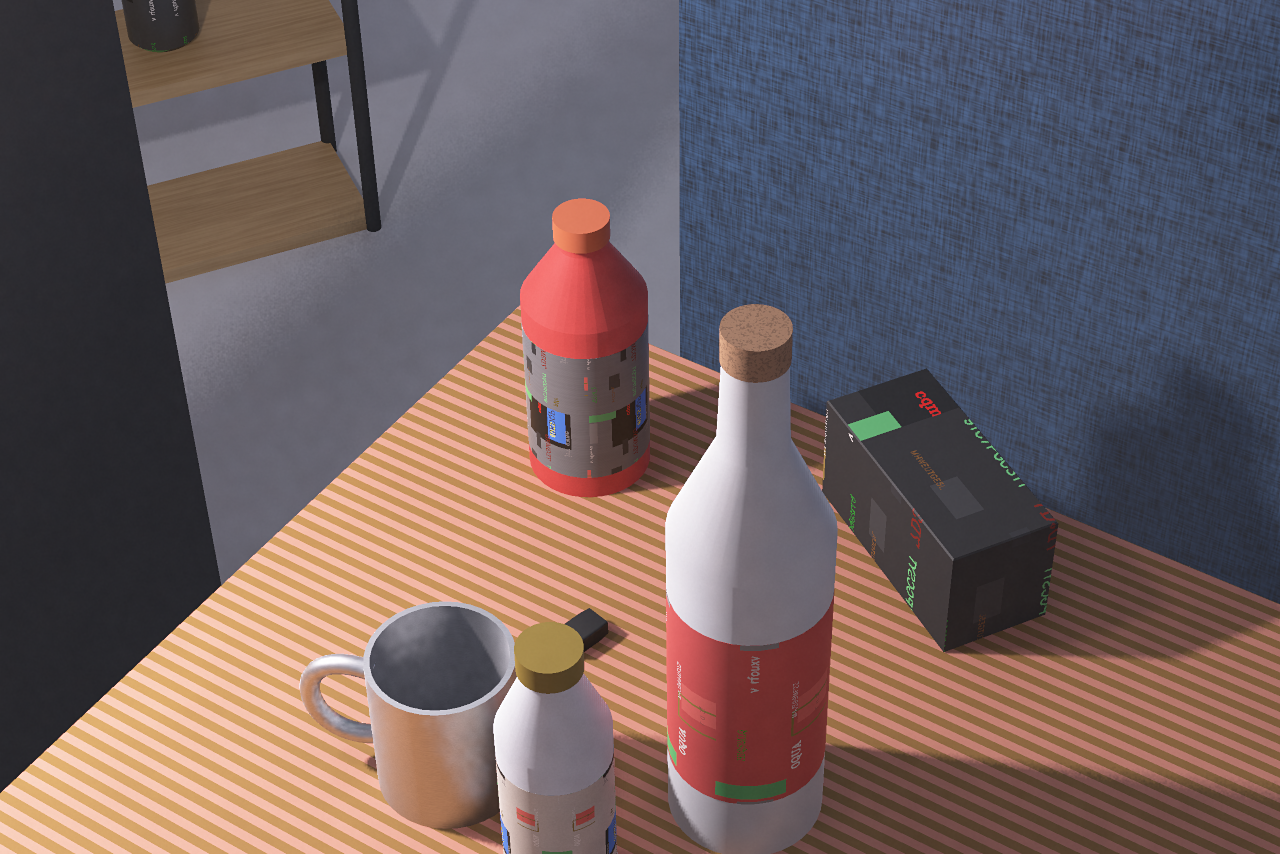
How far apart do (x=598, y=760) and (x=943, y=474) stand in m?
0.289

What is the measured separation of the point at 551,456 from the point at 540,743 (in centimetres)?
31.0

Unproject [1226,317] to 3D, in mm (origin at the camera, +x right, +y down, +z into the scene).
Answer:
(346, -65, 1448)

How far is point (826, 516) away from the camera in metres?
1.070

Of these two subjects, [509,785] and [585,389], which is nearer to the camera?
[509,785]

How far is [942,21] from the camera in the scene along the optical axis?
56.58 inches

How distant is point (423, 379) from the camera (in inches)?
98.51

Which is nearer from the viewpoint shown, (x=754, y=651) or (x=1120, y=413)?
(x=754, y=651)

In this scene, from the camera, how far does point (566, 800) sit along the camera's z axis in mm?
1085

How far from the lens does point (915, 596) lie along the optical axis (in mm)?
1286

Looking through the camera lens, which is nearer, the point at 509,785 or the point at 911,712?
the point at 509,785

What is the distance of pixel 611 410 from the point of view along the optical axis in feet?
4.344

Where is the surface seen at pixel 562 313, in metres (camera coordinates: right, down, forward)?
(-0.041, -0.059, 1.284)

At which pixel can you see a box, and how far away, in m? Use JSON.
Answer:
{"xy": [938, 509], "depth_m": 1.255}

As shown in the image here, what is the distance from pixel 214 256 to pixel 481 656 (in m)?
1.500

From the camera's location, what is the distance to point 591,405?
4.324ft

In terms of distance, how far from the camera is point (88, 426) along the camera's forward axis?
1.721 meters

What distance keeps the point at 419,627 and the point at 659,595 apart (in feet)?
0.535
